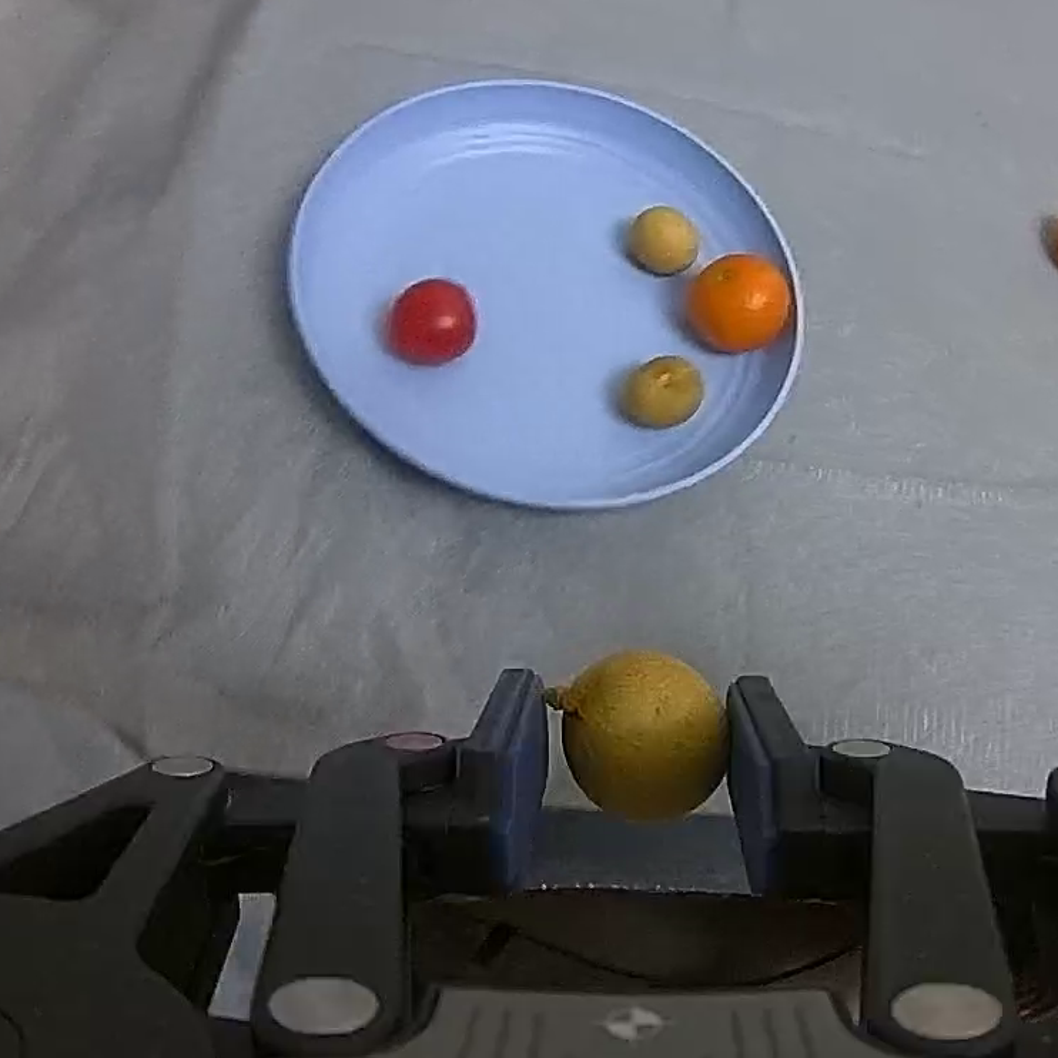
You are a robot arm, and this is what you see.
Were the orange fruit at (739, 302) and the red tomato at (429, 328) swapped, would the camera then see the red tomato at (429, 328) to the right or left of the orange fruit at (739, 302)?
Right
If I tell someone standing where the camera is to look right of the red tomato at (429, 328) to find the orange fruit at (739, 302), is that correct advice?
Yes
